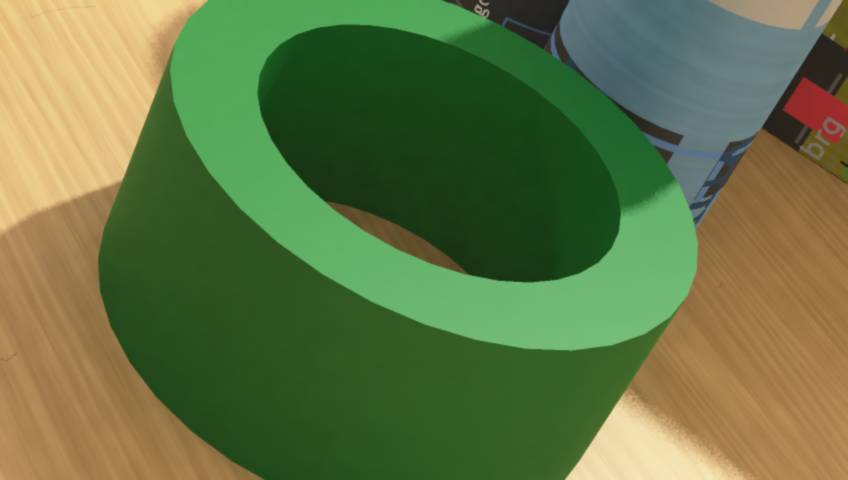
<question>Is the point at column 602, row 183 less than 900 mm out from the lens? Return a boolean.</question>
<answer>true</answer>
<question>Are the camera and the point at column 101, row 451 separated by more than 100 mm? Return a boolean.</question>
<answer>true</answer>
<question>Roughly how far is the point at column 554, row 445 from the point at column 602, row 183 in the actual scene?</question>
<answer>Best guess: 59 mm.</answer>
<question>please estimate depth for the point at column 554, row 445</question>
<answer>It's 339 mm away.</answer>
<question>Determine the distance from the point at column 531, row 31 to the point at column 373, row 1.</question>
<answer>The distance is about 86 mm.</answer>
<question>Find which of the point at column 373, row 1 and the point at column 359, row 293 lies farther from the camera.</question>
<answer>The point at column 373, row 1 is the farther one.</answer>
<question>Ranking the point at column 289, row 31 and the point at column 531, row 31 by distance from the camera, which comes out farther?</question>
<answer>I think the point at column 531, row 31.</answer>
